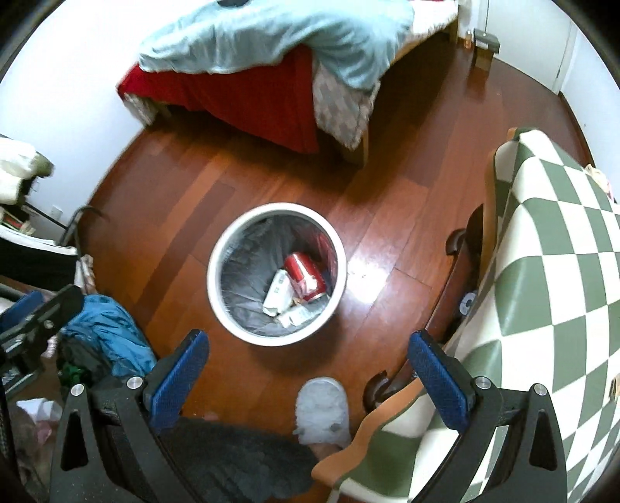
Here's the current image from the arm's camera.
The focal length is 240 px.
I'd like the distance from the camera to pixel (480, 234). (in millimeters)
=> The camera is 453 mm from pixel (480, 234).
Estimate depth: pixel (379, 101). (in millimeters)
=> I'd estimate 835 mm.
how far past pixel (221, 65) is pixel (182, 197), depth-wise
(in millimeters)
=> 385 mm behind.
does pixel (268, 91) exceed 400 mm in distance from the camera
Yes or no?
=> Yes.
Can you tell how far pixel (421, 165) is from the camera? (in millimeters)
=> Looks like 695 mm.
